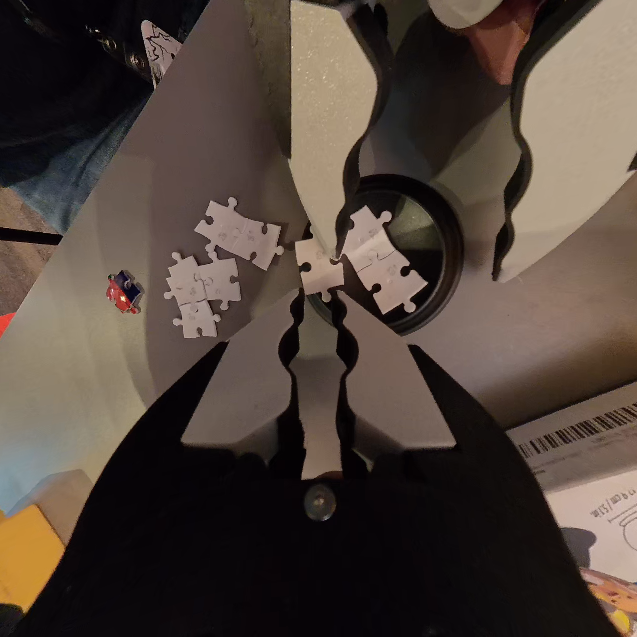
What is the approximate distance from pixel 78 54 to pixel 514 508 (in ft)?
1.11

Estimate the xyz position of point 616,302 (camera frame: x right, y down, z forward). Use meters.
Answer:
(0.138, -0.008, 0.123)

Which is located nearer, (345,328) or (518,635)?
(518,635)

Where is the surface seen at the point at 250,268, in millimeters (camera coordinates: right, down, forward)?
(-46, -33, 179)

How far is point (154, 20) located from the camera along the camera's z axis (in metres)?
0.20

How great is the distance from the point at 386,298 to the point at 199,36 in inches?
7.61

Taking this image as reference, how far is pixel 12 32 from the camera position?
0.538 feet

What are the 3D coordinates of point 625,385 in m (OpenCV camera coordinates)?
(0.143, 0.031, 0.125)

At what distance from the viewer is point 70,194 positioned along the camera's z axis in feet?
0.87

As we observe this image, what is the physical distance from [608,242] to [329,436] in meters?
0.18

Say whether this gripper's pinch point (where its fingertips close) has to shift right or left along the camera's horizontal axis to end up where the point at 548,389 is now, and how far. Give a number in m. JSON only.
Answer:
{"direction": "right", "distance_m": 0.118}

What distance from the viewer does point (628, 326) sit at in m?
0.12

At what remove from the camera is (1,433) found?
32.0 centimetres

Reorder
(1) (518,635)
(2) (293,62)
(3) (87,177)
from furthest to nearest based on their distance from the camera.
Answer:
(3) (87,177) → (2) (293,62) → (1) (518,635)

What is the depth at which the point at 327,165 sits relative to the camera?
0.10 metres

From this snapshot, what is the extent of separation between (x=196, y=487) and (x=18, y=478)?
466 mm

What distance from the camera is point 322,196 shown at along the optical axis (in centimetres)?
10.8

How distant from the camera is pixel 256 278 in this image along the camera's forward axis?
179 millimetres

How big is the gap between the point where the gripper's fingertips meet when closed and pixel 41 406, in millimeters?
340

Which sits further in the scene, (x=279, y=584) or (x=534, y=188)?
(x=534, y=188)

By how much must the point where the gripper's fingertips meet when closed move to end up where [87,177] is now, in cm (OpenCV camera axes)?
(-22.2, -12.0, 10.3)

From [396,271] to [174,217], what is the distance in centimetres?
15.9

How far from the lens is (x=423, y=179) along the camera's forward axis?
0.455 feet

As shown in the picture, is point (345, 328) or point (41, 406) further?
point (41, 406)

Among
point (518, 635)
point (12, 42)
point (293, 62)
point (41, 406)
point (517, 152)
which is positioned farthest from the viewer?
point (41, 406)

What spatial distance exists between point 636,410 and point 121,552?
17.8 centimetres

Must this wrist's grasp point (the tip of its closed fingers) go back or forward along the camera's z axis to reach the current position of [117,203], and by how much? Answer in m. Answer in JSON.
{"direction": "forward", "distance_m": 0.051}
